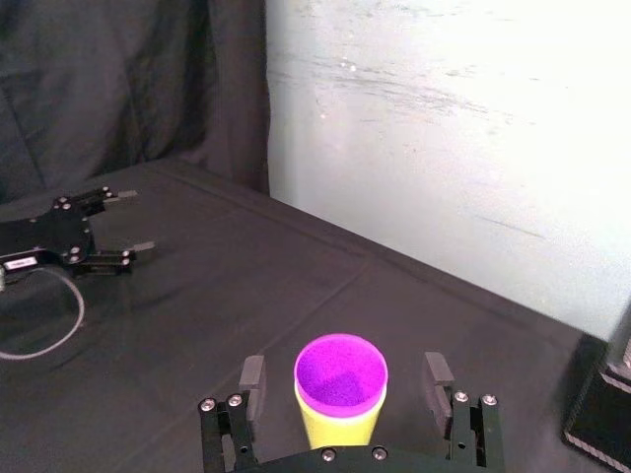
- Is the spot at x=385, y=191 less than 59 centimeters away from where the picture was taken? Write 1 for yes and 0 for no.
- 0
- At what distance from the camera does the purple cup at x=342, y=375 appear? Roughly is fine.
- 29 centimeters
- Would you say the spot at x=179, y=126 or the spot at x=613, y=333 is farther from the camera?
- the spot at x=179, y=126
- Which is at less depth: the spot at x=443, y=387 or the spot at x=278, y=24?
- the spot at x=443, y=387
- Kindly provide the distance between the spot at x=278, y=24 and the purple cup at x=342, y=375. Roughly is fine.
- 84 centimeters
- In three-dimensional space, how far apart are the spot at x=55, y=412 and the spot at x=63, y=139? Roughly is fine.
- 57 centimeters
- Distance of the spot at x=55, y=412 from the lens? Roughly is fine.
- 34 centimeters
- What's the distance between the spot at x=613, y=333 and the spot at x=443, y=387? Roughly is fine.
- 24 centimeters
